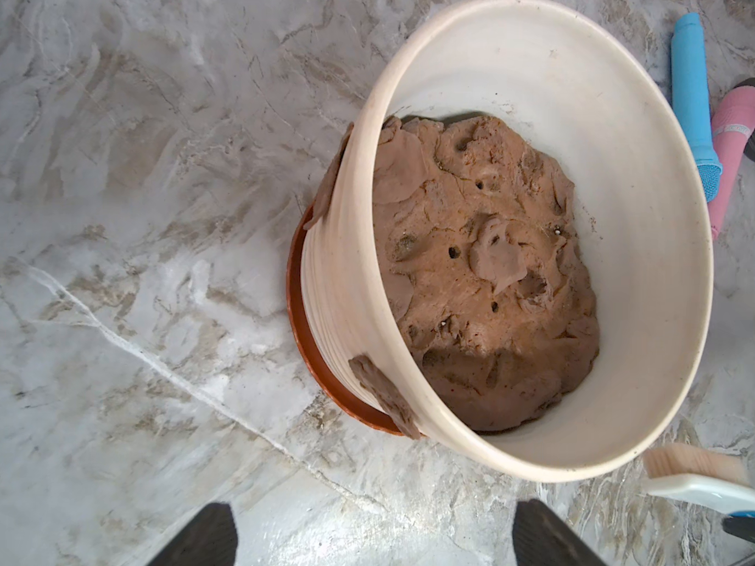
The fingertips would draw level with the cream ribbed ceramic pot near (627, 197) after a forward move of 0.170 m.
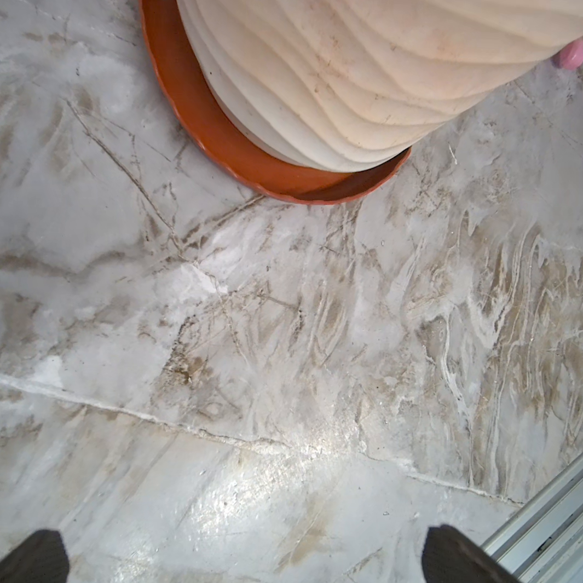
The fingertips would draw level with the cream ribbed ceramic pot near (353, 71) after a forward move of 0.128 m.
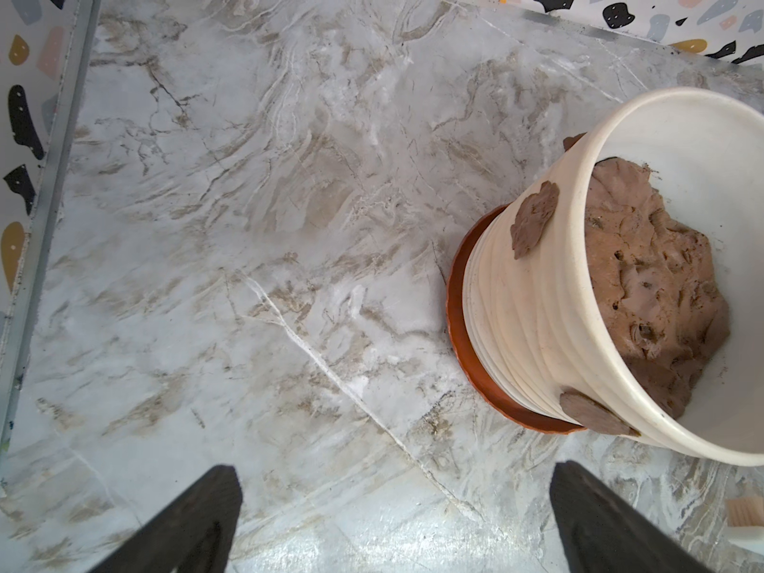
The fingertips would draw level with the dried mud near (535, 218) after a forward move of 0.118 m.
